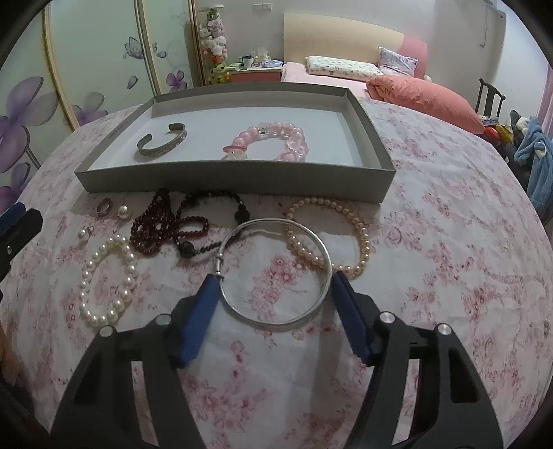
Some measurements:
**Question:** is there a pink floral-clothed worktop here
**Answer:** yes

**Question:** What's the depth to the spot at pixel x=365, y=179 (metres)?
**Answer:** Around 0.139m.

**Question:** How far is the grey cardboard tray located at x=242, y=180 from where the picture was taken (metres)? Not visible? Then just say 'can't see it'.
**Answer:** It's 0.151m away.

**Question:** Can you estimate how far the spot at pixel x=332, y=139 is from the spot at pixel x=405, y=175 (metres)?
**Answer:** approx 0.088m

